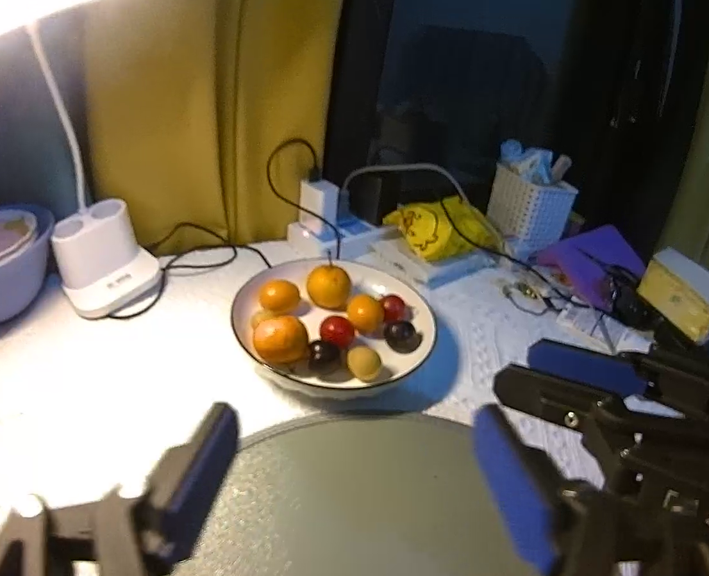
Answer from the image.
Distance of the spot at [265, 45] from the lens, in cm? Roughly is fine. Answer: 34 cm
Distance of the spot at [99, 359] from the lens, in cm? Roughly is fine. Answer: 28 cm
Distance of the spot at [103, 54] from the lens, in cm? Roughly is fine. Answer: 27 cm
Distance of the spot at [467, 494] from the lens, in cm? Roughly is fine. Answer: 23 cm
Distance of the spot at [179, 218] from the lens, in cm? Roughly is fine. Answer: 42 cm
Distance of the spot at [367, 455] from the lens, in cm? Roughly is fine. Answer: 25 cm
